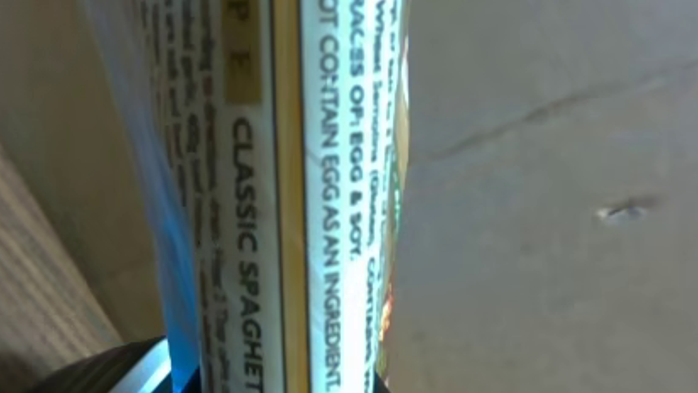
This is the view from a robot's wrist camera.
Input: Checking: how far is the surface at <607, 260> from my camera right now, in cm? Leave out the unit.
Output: 21.9
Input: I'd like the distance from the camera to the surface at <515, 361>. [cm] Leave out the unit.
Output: 24.1
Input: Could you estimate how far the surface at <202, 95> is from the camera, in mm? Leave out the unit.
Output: 51
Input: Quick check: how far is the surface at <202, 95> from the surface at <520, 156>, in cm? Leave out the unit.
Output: 17.7
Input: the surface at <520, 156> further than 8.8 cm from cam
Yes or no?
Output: Yes.
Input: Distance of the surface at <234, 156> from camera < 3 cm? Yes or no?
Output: No.
